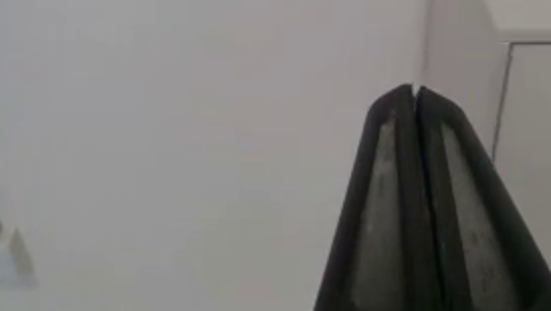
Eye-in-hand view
The depth of the point at (313, 17) is 68cm.
The vector from the point at (269, 37) to the point at (164, 186) has a length of 25cm.
The estimated depth of the point at (533, 108) from the camera is 39cm.
From where the picture was taken, the point at (269, 37) is about 70cm away.
